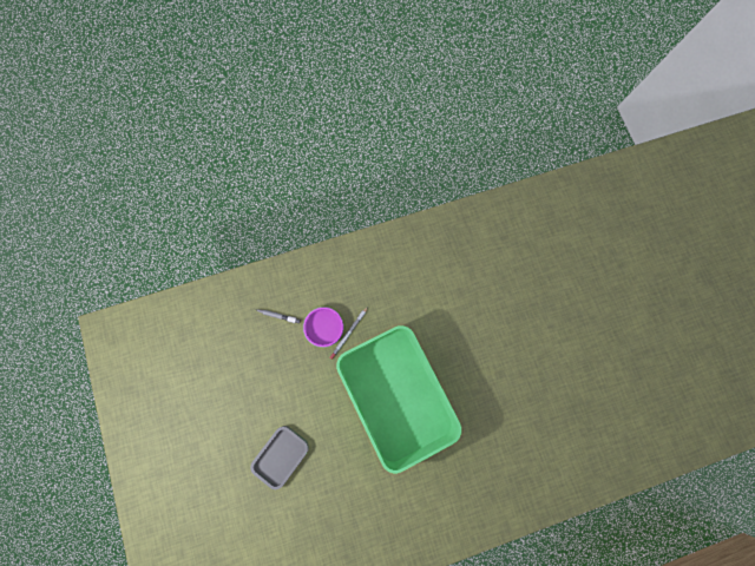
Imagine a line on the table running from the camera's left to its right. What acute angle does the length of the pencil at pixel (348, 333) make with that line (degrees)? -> 55 degrees
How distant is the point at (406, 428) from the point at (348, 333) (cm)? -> 20.5 centimeters
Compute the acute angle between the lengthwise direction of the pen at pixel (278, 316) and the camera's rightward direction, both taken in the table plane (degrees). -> 15 degrees
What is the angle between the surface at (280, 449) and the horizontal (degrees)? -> 0 degrees
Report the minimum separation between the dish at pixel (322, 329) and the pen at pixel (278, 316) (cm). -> 1.2 centimeters
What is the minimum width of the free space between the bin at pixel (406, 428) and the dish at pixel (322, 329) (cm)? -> 2.8 centimeters
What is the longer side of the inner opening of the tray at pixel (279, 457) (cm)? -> 8.7 centimeters
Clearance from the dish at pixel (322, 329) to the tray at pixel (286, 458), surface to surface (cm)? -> 15.4 centimeters
